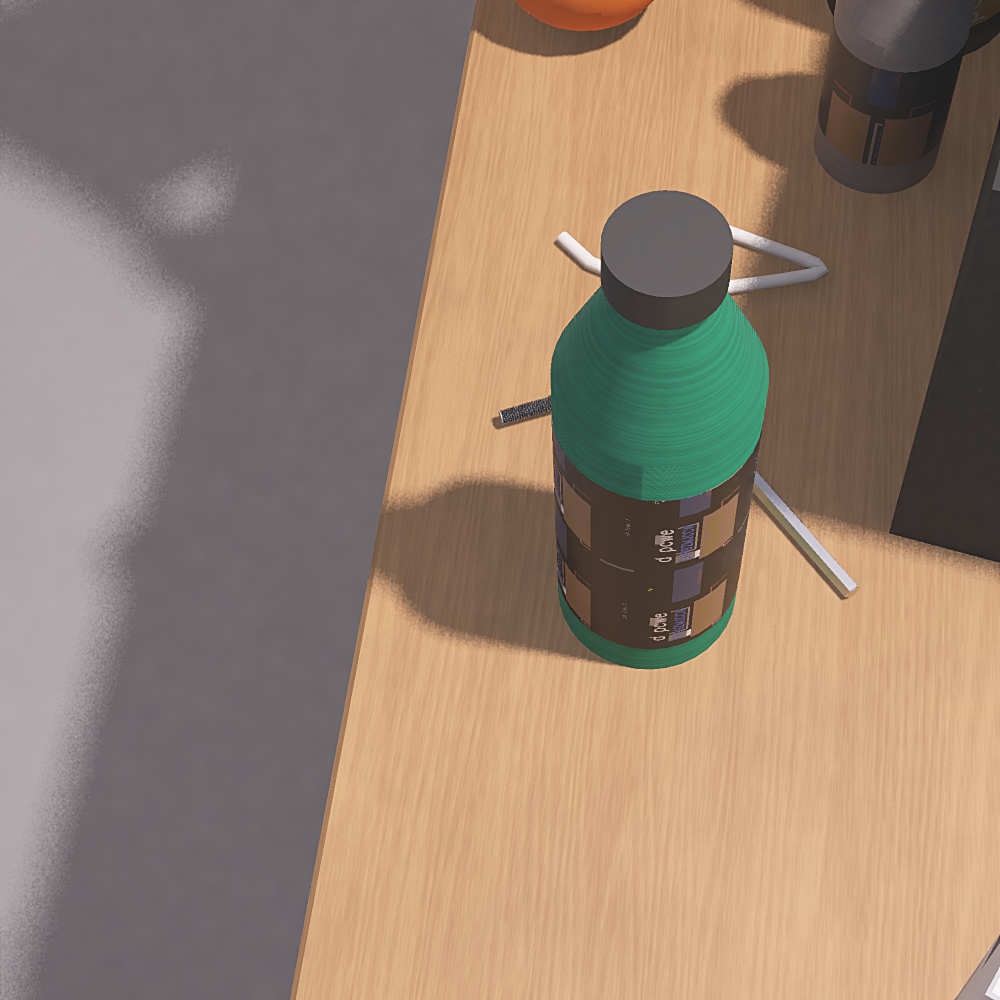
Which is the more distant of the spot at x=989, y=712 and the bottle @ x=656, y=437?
spot at x=989, y=712
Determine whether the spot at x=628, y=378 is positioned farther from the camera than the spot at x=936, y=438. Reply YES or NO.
NO
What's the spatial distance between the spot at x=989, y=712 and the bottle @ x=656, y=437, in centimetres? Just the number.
16.7
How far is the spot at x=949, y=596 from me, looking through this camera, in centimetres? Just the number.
56.5
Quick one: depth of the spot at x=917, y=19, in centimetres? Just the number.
57.2
